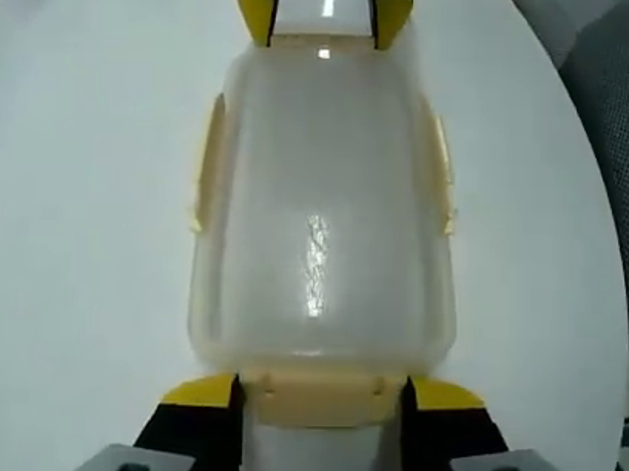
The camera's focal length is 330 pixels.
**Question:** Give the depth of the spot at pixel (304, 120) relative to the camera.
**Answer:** ~15.4 centimeters

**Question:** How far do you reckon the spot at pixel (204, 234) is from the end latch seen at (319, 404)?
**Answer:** ~8.4 centimeters

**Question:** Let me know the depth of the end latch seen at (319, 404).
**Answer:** ~10.7 centimeters

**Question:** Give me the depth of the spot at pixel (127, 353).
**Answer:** ~12.7 centimeters

